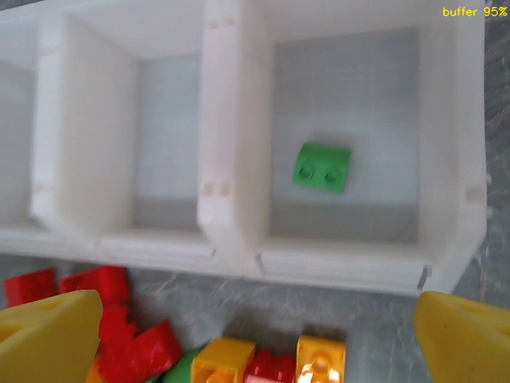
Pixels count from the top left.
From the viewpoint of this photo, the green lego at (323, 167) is 19 cm away.
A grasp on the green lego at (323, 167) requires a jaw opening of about 3 cm.
